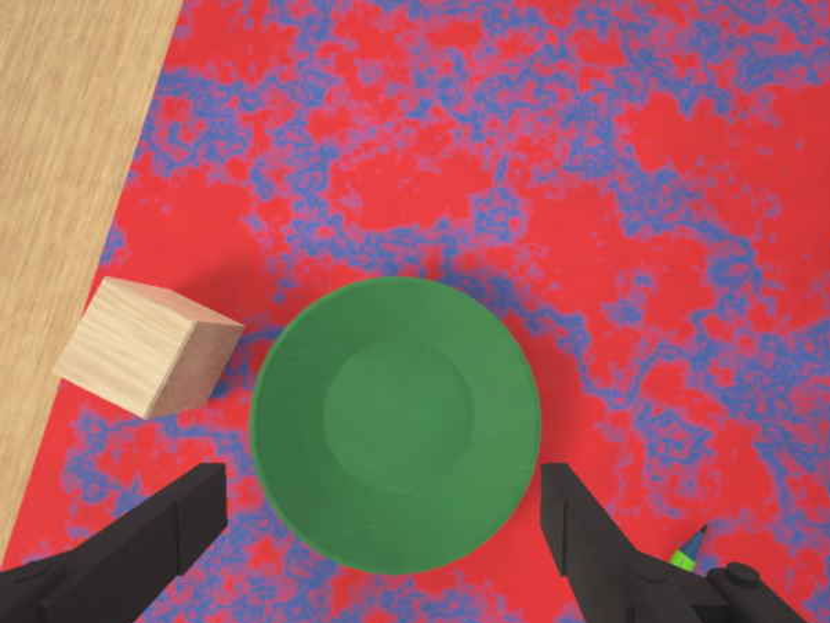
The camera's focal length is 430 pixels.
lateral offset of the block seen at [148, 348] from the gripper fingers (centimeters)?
12.5 cm left
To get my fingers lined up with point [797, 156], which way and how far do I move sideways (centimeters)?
23.4 cm right
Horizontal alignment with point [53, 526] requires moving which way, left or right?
Left
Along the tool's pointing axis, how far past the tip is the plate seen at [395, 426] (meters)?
Around 0.127 m
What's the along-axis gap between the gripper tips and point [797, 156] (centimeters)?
Around 15.3 cm
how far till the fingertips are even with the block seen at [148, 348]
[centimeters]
Around 8.7 cm
